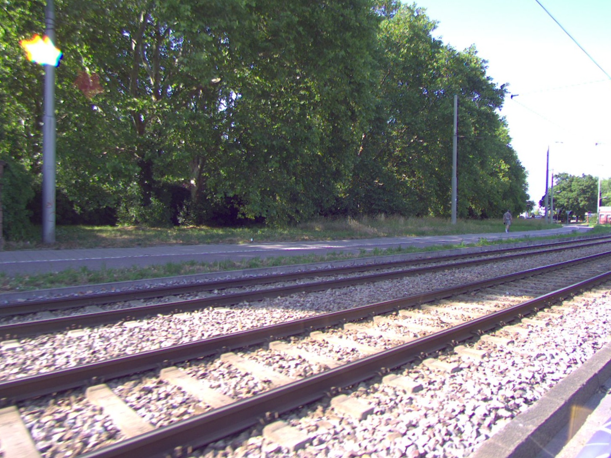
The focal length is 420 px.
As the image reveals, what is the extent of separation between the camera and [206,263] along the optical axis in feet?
30.9

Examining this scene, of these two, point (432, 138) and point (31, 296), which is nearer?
point (31, 296)

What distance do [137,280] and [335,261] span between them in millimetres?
5654

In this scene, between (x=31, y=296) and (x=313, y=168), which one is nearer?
(x=31, y=296)

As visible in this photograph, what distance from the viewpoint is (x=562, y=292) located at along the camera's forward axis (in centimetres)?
752

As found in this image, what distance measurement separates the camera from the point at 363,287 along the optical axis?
7.85m

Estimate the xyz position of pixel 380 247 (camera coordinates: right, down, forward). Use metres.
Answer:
(2.52, 0.60, 14.36)

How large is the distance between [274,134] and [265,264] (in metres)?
9.25

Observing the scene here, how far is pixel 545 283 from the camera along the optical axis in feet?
30.6

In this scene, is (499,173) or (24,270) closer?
(24,270)

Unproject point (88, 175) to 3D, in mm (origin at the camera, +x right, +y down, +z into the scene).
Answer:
(-8153, -1946, 15154)

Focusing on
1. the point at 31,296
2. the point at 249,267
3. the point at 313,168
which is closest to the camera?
the point at 31,296

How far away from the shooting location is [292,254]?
11784 mm

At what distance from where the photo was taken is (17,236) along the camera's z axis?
11438 millimetres

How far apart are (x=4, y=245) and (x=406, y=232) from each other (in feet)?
61.4

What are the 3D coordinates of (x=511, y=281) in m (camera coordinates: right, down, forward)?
(4.55, 1.12, 9.64)

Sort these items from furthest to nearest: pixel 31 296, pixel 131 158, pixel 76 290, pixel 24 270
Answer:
pixel 131 158
pixel 24 270
pixel 76 290
pixel 31 296

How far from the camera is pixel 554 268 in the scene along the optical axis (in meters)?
12.0

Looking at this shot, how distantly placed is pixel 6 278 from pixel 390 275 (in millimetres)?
7412

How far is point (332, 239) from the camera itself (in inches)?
715

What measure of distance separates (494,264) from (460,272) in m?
2.16

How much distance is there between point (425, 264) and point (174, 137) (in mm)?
11348

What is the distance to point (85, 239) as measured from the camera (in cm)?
1357
